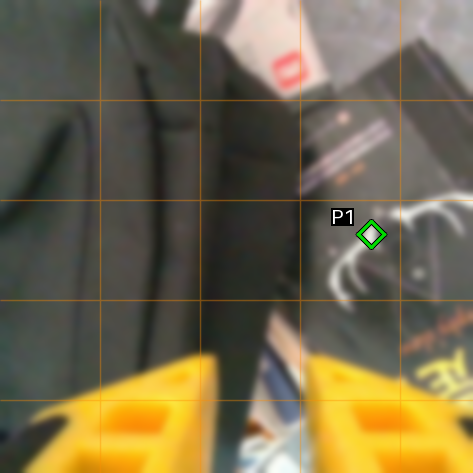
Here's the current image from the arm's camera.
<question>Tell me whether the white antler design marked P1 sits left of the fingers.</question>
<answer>Nope</answer>
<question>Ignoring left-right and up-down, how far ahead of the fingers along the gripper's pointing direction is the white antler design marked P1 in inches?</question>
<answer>About 4.9 in along the axis.</answer>
